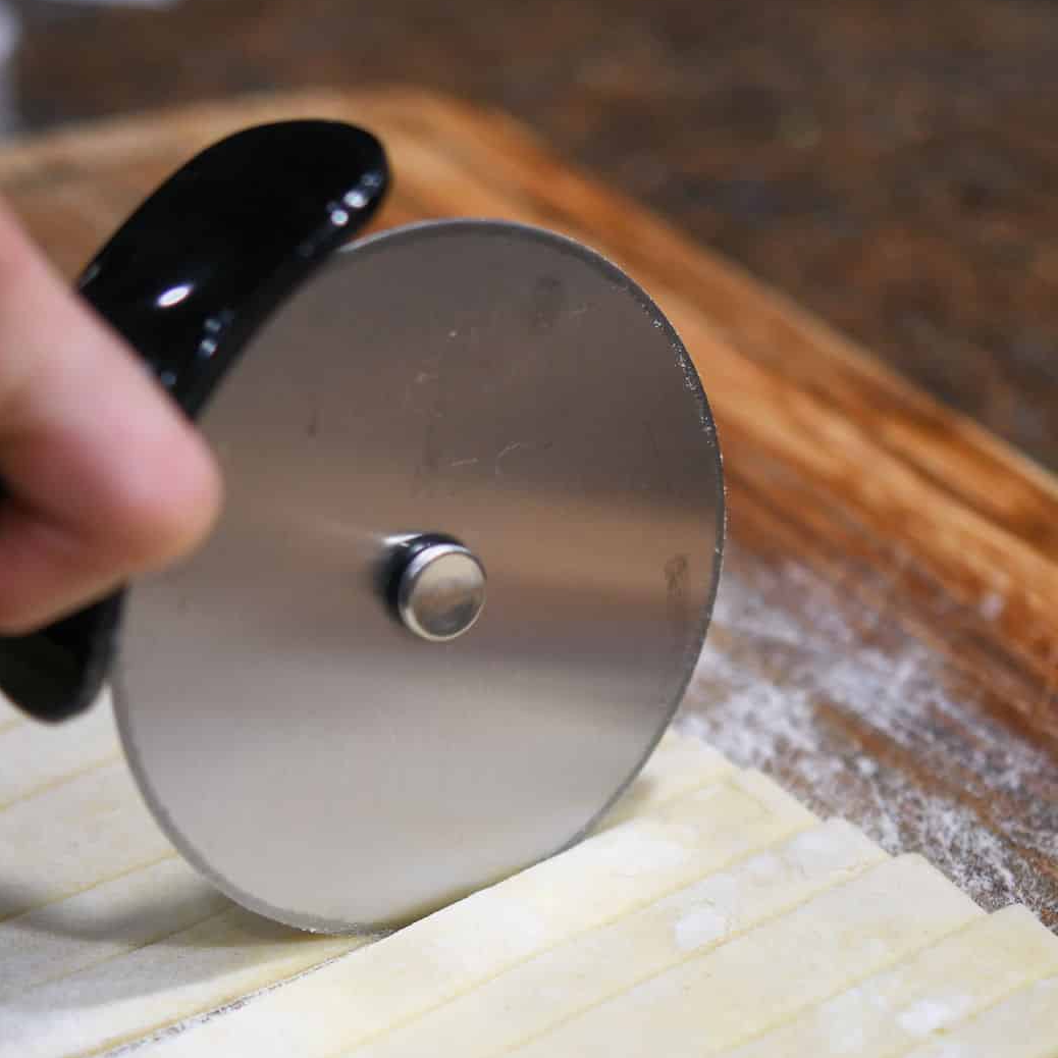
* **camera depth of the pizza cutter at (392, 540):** 15 in
